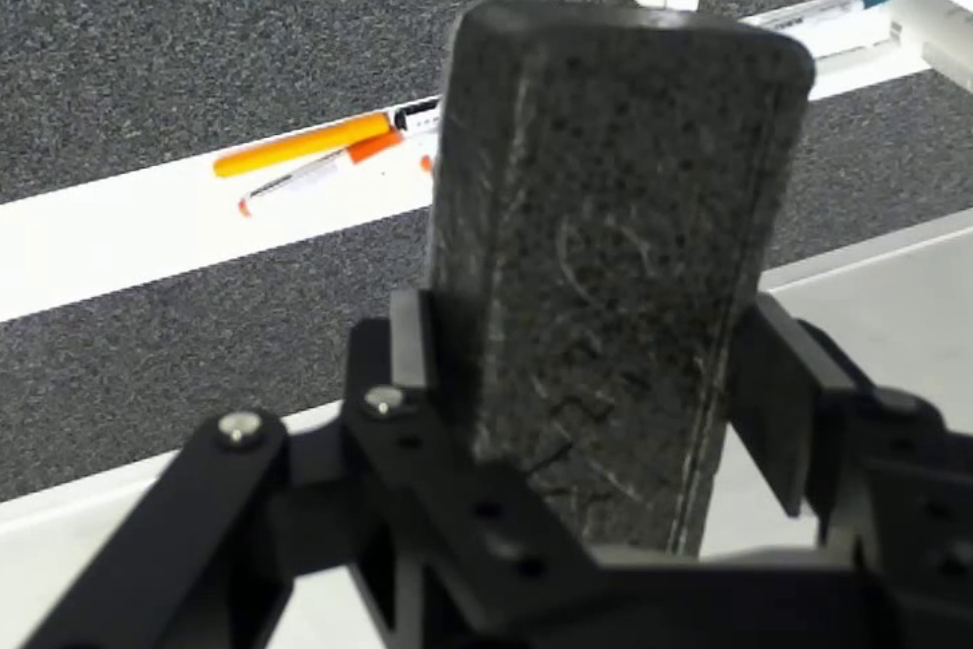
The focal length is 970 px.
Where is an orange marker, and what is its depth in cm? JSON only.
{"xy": [372, 125], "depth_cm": 72.9}
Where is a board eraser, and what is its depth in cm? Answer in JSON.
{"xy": [621, 118], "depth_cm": 14.0}
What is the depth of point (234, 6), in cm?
139.6
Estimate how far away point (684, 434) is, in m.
0.160
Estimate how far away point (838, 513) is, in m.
0.129
